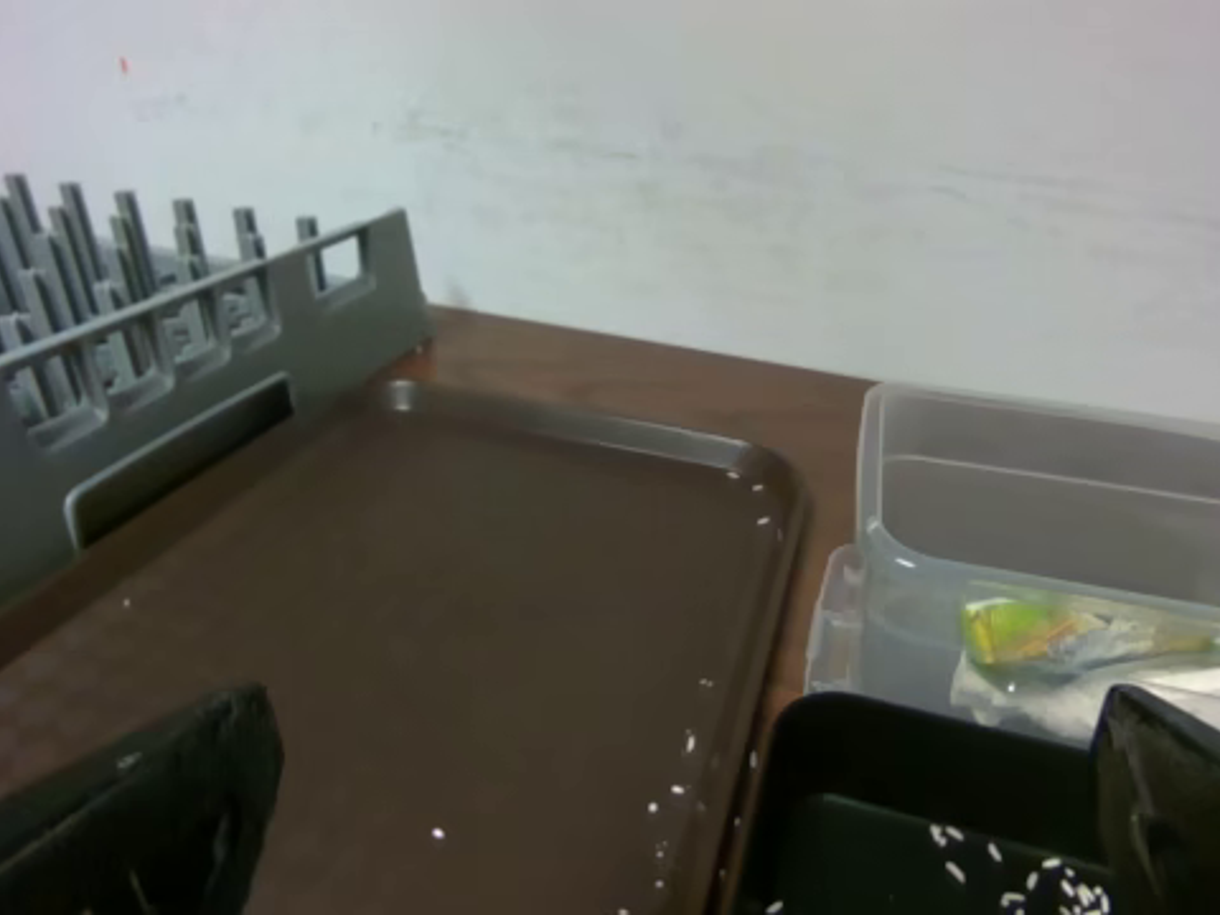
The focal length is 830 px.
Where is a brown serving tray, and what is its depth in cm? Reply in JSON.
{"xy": [481, 568], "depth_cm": 39.1}
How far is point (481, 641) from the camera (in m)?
0.348
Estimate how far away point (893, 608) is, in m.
0.259
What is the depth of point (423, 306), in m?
0.619
